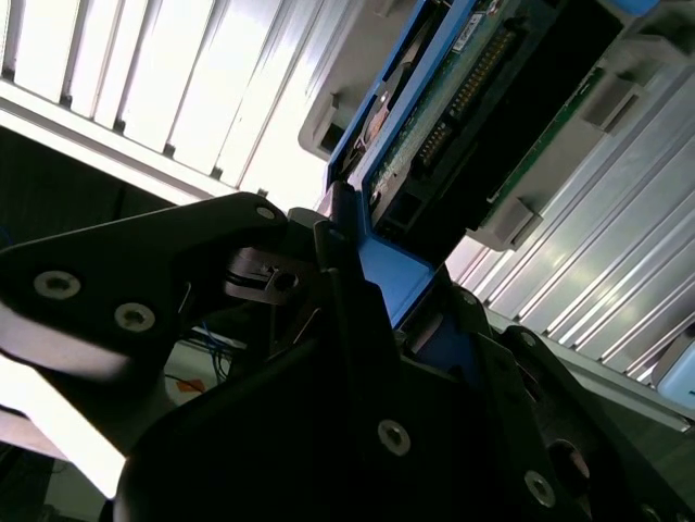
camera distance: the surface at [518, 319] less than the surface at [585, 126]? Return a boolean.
false

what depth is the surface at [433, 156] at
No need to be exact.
118 millimeters

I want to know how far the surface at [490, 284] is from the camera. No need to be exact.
408 millimeters

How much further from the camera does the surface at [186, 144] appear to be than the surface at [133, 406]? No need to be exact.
271 millimeters

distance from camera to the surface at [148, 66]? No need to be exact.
308 millimeters

